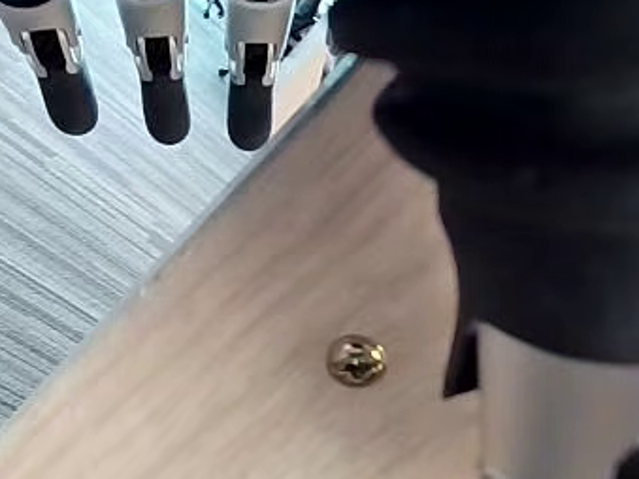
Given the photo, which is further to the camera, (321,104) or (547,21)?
(321,104)

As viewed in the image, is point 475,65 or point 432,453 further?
point 432,453

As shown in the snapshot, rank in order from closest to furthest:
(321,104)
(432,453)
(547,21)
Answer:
(547,21) → (321,104) → (432,453)

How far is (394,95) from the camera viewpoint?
0.065 metres

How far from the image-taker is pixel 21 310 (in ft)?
3.224

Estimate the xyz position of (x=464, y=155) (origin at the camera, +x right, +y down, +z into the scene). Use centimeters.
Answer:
(1.4, -0.8, 5.8)

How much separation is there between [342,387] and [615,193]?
5.7 cm

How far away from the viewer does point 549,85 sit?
5.1 centimetres

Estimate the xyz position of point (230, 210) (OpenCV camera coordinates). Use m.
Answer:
(-0.014, -0.005, 0.087)

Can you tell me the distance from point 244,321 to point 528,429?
45 mm

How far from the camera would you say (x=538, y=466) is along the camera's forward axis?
6.7 cm

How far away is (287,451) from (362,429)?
15mm

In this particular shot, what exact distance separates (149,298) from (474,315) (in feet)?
0.174

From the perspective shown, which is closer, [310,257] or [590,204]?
[590,204]

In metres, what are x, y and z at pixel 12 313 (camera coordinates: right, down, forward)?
(-0.552, 0.135, 0.958)

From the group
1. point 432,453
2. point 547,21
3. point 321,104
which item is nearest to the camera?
point 547,21

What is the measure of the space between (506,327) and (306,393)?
0.044 metres

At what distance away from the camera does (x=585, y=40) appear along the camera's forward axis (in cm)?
4.8

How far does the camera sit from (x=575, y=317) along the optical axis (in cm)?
5.9

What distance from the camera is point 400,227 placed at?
86mm

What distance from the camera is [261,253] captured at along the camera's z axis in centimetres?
8.9

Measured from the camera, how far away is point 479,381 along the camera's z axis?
0.074 metres
